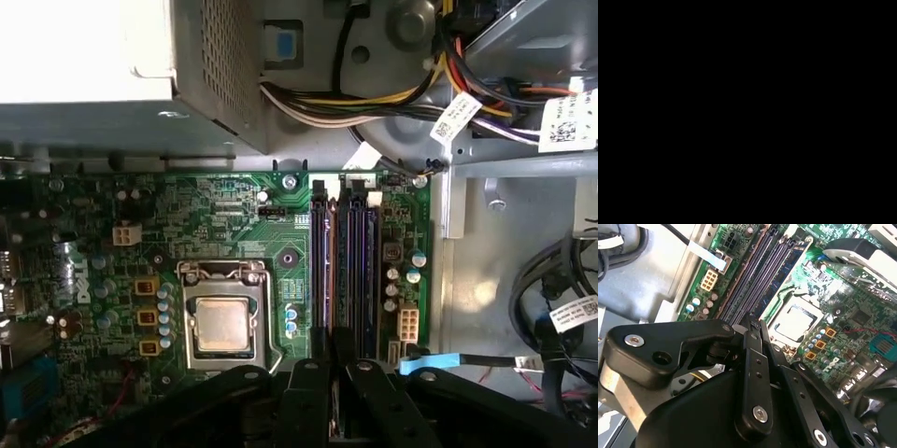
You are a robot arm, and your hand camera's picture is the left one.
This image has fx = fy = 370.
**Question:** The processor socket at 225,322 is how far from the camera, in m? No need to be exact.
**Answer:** About 0.21 meters from the camera.

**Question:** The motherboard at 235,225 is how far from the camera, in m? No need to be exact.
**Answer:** About 0.21 meters from the camera.

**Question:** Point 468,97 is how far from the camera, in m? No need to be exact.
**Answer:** About 0.17 meters from the camera.

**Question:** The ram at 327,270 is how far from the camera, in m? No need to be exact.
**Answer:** About 0.19 meters from the camera.

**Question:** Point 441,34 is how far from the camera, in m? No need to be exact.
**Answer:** About 0.15 meters from the camera.

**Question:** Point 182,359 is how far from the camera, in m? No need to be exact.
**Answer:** About 0.22 meters from the camera.

